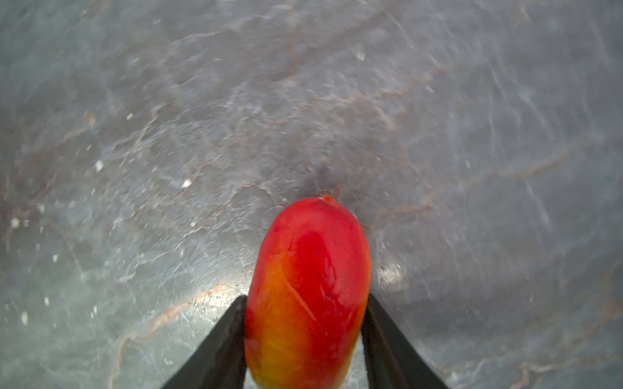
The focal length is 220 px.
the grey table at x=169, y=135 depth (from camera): 11.9 cm.
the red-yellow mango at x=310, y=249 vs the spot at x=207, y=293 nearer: The red-yellow mango at x=310, y=249.
